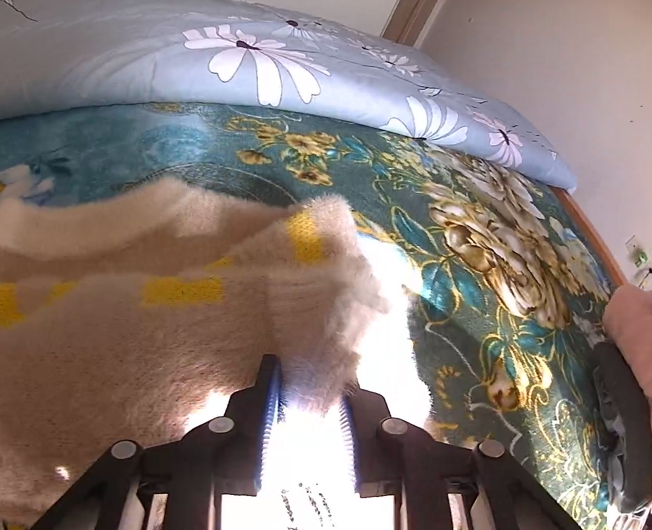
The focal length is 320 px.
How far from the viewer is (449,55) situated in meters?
2.330

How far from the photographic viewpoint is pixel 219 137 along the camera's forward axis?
28.2cm

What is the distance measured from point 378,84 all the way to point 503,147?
0.280 meters

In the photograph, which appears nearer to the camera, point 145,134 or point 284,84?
point 145,134

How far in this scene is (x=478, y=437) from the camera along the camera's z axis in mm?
173

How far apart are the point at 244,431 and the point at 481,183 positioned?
1.623 ft

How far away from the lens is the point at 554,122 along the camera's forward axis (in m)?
1.565

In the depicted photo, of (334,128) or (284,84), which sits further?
(334,128)

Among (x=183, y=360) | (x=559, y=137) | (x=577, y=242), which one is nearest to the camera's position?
(x=183, y=360)

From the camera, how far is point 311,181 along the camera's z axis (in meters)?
0.282

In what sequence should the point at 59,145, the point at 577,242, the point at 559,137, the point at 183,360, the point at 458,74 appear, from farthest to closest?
1. the point at 458,74
2. the point at 559,137
3. the point at 577,242
4. the point at 59,145
5. the point at 183,360

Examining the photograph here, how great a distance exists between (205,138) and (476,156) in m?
0.458

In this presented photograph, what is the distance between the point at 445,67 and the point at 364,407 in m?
3.164

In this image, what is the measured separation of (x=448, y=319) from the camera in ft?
0.759

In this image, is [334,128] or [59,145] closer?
[59,145]

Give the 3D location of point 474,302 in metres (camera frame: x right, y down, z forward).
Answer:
(0.129, 0.031, 0.257)

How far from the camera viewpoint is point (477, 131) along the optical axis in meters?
0.470

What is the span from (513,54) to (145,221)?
269.8 centimetres

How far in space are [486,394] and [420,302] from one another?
86mm

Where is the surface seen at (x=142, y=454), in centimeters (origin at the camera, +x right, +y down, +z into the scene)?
(-4.5, 4.7, 6.0)

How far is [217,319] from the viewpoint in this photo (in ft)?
0.413

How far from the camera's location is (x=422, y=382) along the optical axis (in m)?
0.188

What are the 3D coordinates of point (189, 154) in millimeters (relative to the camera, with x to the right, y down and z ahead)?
(-117, -97, 251)
